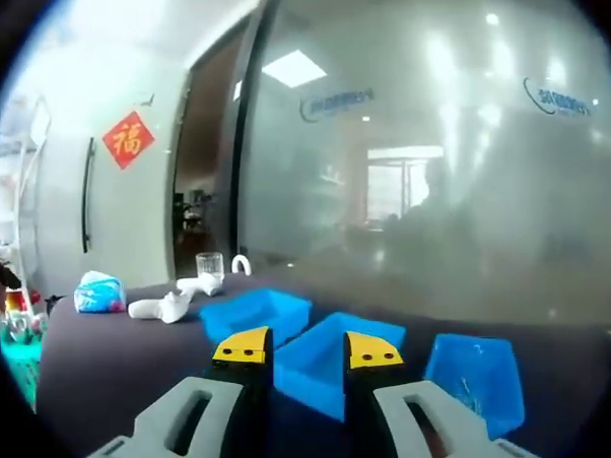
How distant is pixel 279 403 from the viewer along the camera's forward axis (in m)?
0.183

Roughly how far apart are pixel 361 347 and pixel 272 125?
746 mm

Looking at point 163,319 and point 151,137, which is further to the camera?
point 151,137

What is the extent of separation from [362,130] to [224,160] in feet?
1.844

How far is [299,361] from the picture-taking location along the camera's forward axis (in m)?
0.241

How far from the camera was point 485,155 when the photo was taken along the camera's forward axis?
30.3 cm

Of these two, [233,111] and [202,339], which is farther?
[233,111]

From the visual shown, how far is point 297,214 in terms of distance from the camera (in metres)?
0.634

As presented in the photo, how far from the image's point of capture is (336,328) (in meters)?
0.316

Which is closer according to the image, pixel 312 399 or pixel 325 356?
pixel 312 399

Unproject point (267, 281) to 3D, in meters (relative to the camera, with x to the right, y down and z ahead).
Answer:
(-0.117, 0.162, 0.642)

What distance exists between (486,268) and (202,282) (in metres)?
0.661

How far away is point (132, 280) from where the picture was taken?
1.199 metres

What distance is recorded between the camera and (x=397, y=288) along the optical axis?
455mm

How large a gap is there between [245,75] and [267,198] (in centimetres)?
58.6

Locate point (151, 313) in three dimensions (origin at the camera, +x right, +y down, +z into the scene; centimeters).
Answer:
(-30.3, 16.4, 31.9)

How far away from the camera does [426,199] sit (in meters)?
0.401

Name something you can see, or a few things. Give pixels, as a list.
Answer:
- red sign [128, 139]
